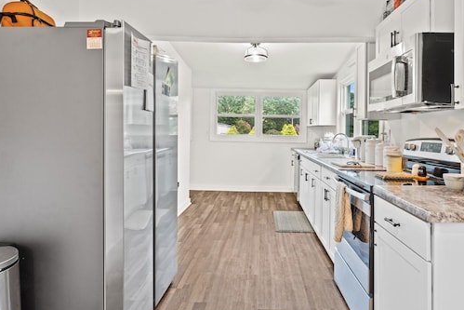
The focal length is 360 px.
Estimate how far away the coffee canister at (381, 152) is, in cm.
311.3
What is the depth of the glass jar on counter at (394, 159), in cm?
265.8
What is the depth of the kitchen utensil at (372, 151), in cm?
335.2
